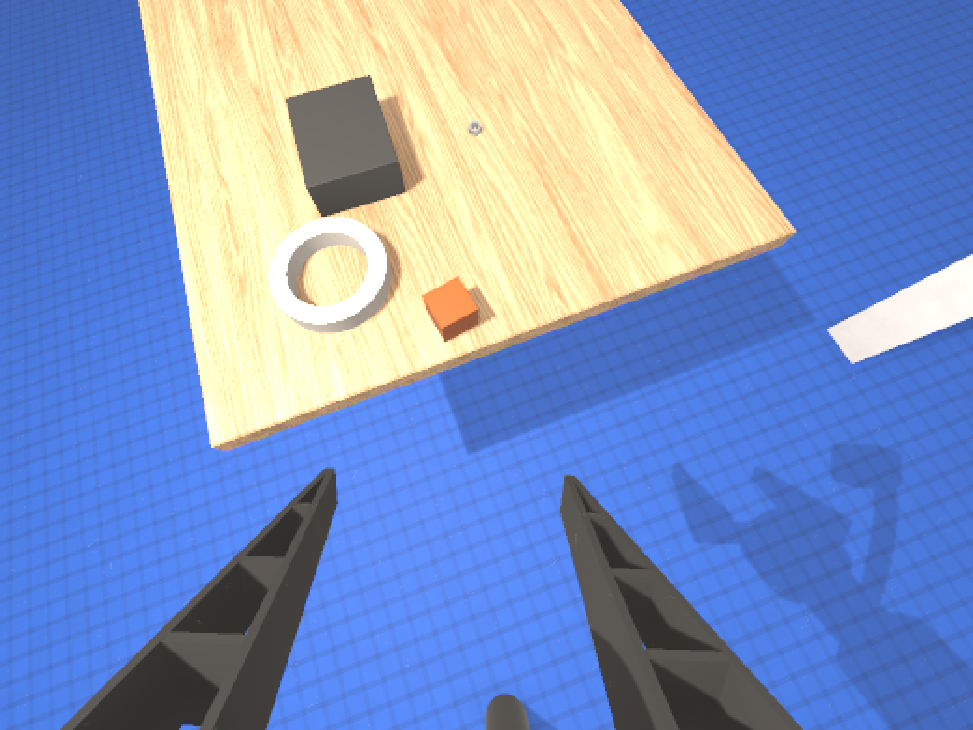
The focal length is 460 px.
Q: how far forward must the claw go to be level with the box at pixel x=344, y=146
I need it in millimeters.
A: 328mm.
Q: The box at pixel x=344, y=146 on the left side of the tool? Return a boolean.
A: True
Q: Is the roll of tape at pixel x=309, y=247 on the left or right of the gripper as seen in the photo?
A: Left.
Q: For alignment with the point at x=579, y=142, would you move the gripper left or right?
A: Right.
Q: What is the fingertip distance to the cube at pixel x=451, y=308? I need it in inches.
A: 8.9in.
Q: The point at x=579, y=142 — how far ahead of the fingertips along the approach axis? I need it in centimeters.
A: 37.8cm.
